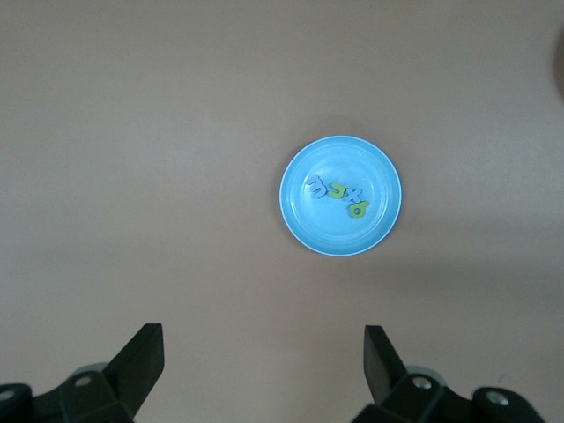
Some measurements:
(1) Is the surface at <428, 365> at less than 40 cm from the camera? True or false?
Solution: false
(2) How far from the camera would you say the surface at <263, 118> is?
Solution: 58.9 cm
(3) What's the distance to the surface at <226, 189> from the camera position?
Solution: 60.5 cm
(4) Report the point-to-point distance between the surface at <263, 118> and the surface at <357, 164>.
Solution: 17.9 cm
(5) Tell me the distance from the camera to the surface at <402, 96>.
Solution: 56.7 cm
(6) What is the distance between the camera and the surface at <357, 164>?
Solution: 57.4 cm
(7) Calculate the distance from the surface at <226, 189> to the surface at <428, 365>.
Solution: 47.6 cm
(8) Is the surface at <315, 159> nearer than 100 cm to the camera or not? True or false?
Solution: true
